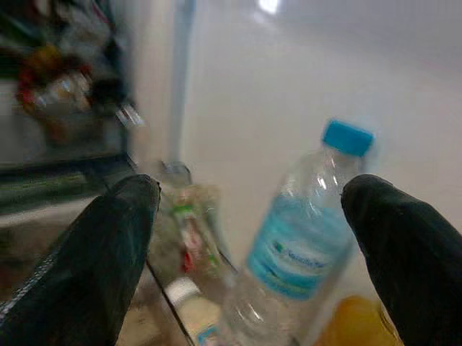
the blue cap at <350, 140>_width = 0.02 m
max dimension of the blue cap at <350, 140> = 0.03 m
the blue cap at <350, 140> z distance from camera = 0.18 m
